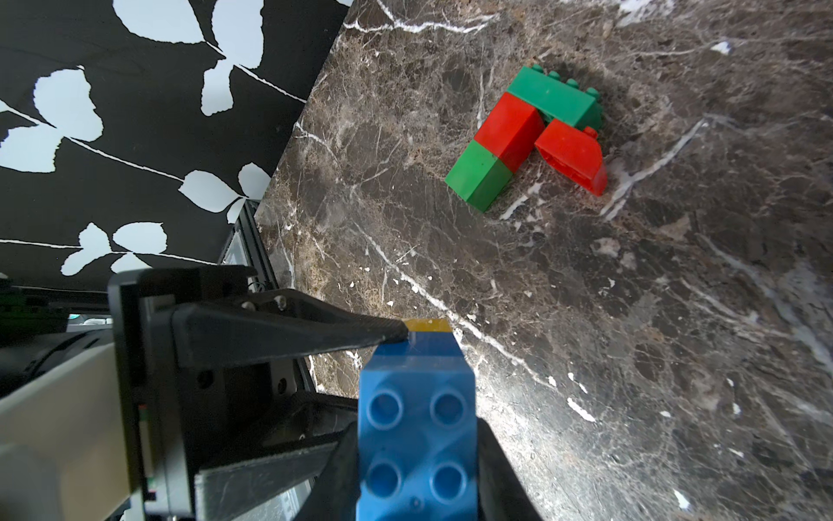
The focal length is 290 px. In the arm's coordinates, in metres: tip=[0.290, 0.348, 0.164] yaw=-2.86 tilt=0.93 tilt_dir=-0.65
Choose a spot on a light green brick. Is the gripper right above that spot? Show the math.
Light green brick: at (480, 173)
Going straight down, the gripper lands at: (414, 434)
Gap right in the picture ≈ -0.024 m (measured in the arm's xy plane; from this camera angle, the point appears right of the landing spot)
Gap up in the picture ≈ 0.147 m
Picture right, in the arm's axes = (cos(yaw), sin(yaw)) = (cos(-2.86), sin(-2.86)) = (-0.961, -0.278)
Picture up, in the arm's axes = (-sin(yaw), cos(yaw)) = (0.278, -0.961)
Move = gap right * picture right + gap up * picture up = -0.024 * (-0.961, -0.278) + 0.147 * (0.278, -0.961) = (0.064, -0.135) m
Goal = tip + move = (0.290, 0.348) + (0.064, -0.135) = (0.354, 0.213) m
Length of the move = sqrt(0.064^2 + (-0.135)^2) = 0.149 m
Lined up (within 0.02 m)? 0.149 >= 0.02, so no
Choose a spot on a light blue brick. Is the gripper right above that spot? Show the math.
Light blue brick: at (417, 450)
Going straight down, the gripper lands at: (414, 434)
Gap right in the picture ≈ 0.012 m
Gap up in the picture ≈ 0.002 m
Picture right, in the arm's axes = (cos(yaw), sin(yaw)) = (cos(-2.86), sin(-2.86)) = (-0.961, -0.278)
Picture up, in the arm's axes = (-sin(yaw), cos(yaw)) = (0.278, -0.961)
Move = gap right * picture right + gap up * picture up = 0.012 * (-0.961, -0.278) + 0.002 * (0.278, -0.961) = (-0.011, -0.005) m
Goal = tip + move = (0.290, 0.348) + (-0.011, -0.005) = (0.279, 0.343) m
Length of the move = sqrt((-0.011)^2 + (-0.005)^2) = 0.012 m
Lined up (within 0.02 m)? 0.012 < 0.02, so yes
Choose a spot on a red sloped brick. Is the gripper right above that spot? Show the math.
Red sloped brick: at (570, 153)
Going straight down, the gripper lands at: (414, 434)
Gap right in the picture ≈ 0.039 m
Gap up in the picture ≈ 0.139 m
Picture right, in the arm's axes = (cos(yaw), sin(yaw)) = (cos(-2.86), sin(-2.86)) = (-0.961, -0.278)
Picture up, in the arm's axes = (-sin(yaw), cos(yaw)) = (0.278, -0.961)
Move = gap right * picture right + gap up * picture up = 0.039 * (-0.961, -0.278) + 0.139 * (0.278, -0.961) = (0.001, -0.144) m
Goal = tip + move = (0.290, 0.348) + (0.001, -0.144) = (0.291, 0.204) m
Length of the move = sqrt(0.001^2 + (-0.144)^2) = 0.144 m
Lined up (within 0.02 m)? 0.144 >= 0.02, so no
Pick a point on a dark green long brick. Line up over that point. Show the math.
Dark green long brick: at (554, 97)
Going straight down, the gripper lands at: (414, 434)
Gap right in the picture ≈ 0.034 m
Gap up in the picture ≈ 0.181 m
Picture right, in the arm's axes = (cos(yaw), sin(yaw)) = (cos(-2.86), sin(-2.86)) = (-0.961, -0.278)
Picture up, in the arm's axes = (-sin(yaw), cos(yaw)) = (0.278, -0.961)
Move = gap right * picture right + gap up * picture up = 0.034 * (-0.961, -0.278) + 0.181 * (0.278, -0.961) = (0.018, -0.183) m
Goal = tip + move = (0.290, 0.348) + (0.018, -0.183) = (0.308, 0.165) m
Length of the move = sqrt(0.018^2 + (-0.183)^2) = 0.184 m
Already lined up (within 0.02 m)? 0.184 >= 0.02, so no
